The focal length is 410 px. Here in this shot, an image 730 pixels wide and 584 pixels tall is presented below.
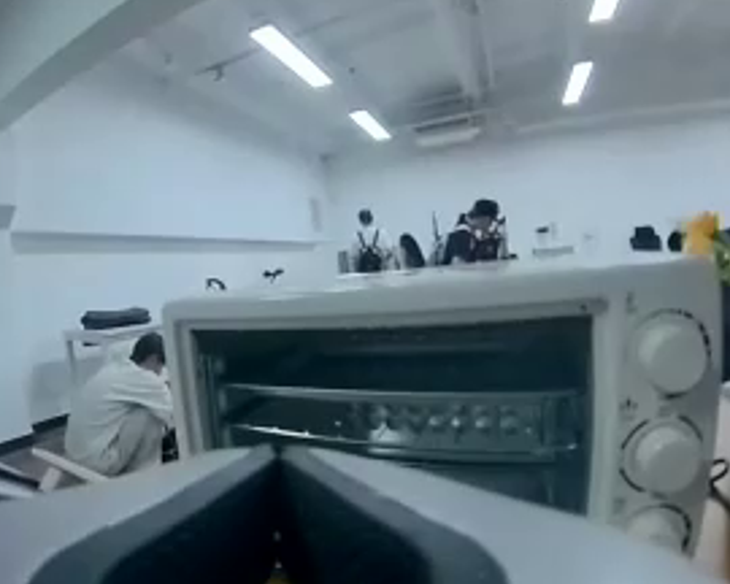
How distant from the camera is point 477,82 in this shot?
5.102 m

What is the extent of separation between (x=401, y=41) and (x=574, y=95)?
242.4 cm

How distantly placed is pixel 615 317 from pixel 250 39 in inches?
157.39

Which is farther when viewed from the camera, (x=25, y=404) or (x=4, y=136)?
(x=25, y=404)

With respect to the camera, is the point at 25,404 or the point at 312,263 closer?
the point at 25,404

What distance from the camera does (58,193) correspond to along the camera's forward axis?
2.427m

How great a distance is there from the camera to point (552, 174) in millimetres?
5212

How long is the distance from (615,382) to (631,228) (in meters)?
5.893

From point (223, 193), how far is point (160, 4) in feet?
9.848

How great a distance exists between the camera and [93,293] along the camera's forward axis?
2.805 metres

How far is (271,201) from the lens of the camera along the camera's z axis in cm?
500.6

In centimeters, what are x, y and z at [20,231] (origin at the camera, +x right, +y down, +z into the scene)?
(-237.7, -37.6, 218.3)

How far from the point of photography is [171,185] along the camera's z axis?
348.1cm

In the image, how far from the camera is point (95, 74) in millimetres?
2617

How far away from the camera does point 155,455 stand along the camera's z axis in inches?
74.38

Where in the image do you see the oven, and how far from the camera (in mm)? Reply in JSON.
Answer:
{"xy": [444, 390], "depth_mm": 306}

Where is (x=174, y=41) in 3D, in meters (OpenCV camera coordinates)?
(-1.650, -2.238, 2.947)

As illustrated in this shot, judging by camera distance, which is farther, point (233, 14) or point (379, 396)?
point (233, 14)
